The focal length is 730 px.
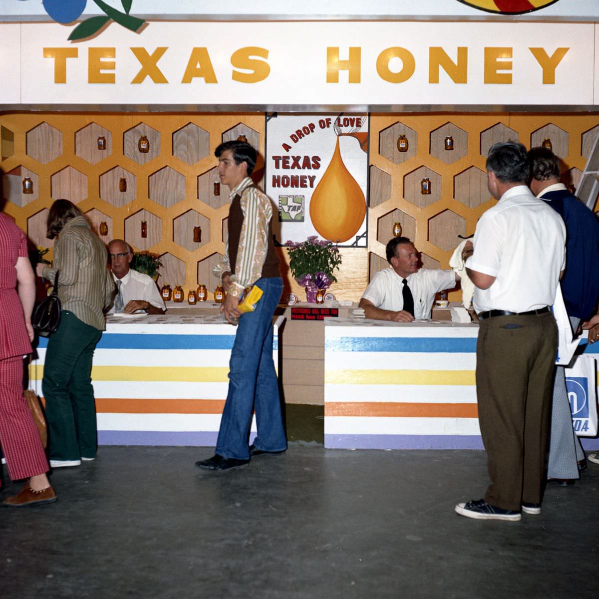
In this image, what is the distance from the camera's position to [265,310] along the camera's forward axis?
11.2ft

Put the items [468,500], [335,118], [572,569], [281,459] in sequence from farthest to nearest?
[335,118]
[281,459]
[468,500]
[572,569]

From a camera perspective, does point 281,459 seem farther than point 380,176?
No

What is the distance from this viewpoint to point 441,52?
3.70 m

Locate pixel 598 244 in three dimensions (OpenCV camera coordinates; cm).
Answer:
(130, -24, 320)

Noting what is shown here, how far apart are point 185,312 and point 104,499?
2893 millimetres

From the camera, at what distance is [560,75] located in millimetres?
3703

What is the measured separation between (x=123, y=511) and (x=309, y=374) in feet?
5.90

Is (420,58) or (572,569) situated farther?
(420,58)

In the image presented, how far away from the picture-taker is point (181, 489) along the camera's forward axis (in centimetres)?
312

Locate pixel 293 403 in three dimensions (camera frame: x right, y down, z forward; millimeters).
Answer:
(-35, 634, 4496)

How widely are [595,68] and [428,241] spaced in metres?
2.96

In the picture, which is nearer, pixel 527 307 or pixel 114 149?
pixel 527 307

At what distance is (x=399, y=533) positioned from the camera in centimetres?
265

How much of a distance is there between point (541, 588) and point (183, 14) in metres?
2.99

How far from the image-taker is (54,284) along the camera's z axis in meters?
3.36

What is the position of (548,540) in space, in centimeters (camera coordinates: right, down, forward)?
(89, 86, 261)

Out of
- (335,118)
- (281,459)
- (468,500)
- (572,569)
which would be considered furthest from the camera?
(335,118)

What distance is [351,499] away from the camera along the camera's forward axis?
3023 millimetres

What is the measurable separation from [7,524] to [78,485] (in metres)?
0.50

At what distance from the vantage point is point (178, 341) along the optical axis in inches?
148

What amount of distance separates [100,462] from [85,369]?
454 millimetres

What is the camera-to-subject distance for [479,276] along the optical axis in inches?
107
